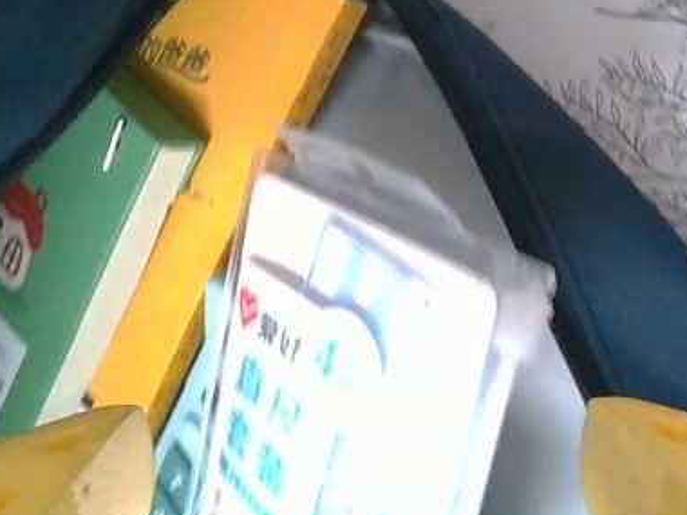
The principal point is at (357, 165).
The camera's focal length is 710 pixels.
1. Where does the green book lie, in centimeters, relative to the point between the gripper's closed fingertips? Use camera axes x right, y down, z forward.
(-9.6, -0.9, 12.7)
